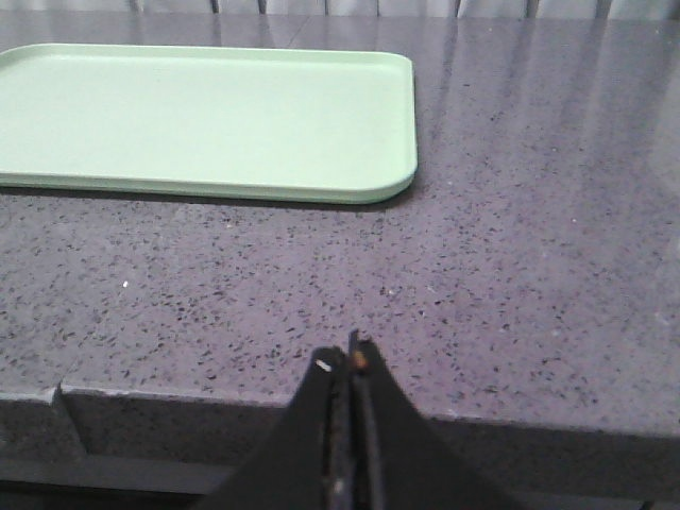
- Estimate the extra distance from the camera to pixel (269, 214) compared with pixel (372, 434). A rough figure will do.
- 20 centimetres
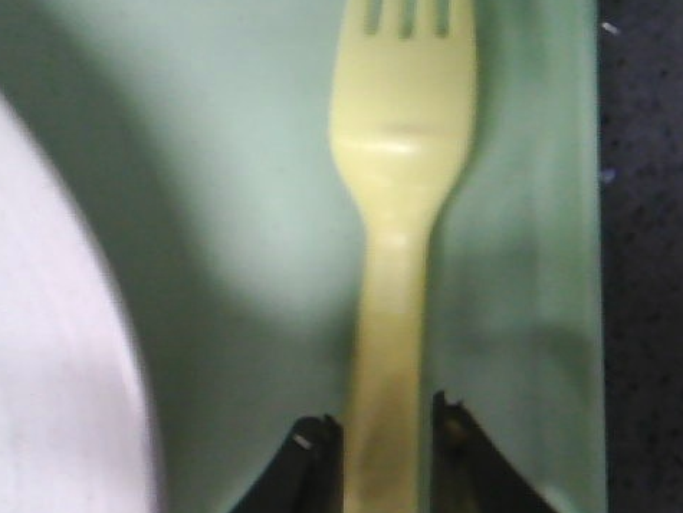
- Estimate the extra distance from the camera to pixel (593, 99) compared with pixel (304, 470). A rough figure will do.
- 4 centimetres
